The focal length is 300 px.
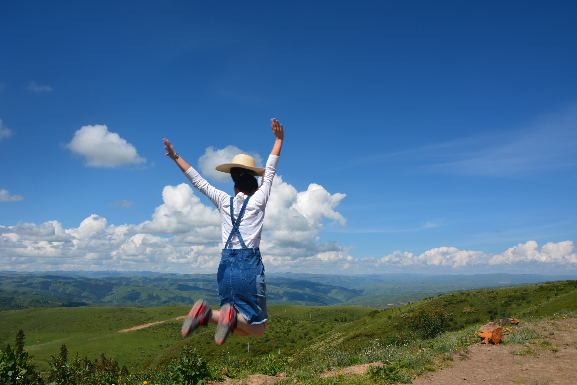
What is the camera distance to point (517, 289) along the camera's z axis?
5409cm

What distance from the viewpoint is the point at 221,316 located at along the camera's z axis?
3.76 metres

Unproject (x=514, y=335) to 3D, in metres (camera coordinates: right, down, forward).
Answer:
(9.36, 5.93, 12.55)

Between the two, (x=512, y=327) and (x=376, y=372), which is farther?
(x=512, y=327)

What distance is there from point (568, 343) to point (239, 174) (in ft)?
48.3

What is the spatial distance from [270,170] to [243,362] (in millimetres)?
7062

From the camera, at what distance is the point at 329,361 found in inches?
387

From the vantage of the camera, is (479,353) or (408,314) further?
(408,314)

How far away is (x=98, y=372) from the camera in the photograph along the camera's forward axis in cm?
707

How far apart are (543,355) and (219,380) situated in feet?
33.9

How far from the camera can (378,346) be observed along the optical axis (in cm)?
2741

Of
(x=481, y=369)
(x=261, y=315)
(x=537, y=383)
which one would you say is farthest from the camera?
(x=481, y=369)

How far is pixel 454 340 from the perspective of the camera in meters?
12.6

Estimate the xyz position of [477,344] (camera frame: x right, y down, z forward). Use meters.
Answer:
(7.24, 5.83, 11.64)

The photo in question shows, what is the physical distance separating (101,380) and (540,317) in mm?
25143

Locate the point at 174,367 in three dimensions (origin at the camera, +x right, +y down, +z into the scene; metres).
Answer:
(-2.54, 3.90, 6.77)

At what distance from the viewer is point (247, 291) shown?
12.5ft

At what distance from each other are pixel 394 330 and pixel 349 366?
3860 centimetres

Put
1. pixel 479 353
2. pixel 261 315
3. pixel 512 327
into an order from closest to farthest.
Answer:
pixel 261 315 → pixel 479 353 → pixel 512 327

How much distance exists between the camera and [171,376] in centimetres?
661

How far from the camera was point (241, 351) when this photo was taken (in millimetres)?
64812

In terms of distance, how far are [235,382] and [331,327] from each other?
73.9m

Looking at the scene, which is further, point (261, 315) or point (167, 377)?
point (167, 377)
